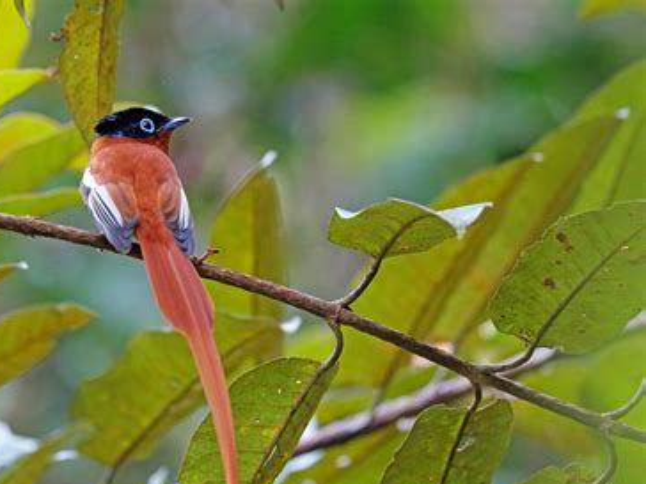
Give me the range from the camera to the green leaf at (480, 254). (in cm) That's 128.1 cm.
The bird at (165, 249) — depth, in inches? That's 43.5 in.
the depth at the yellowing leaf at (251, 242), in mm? The depth is 1265 mm.
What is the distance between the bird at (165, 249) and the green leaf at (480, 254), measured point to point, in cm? Best guess: 25.4 cm.
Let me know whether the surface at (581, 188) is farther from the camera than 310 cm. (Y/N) N.
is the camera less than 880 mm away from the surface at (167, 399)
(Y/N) N.
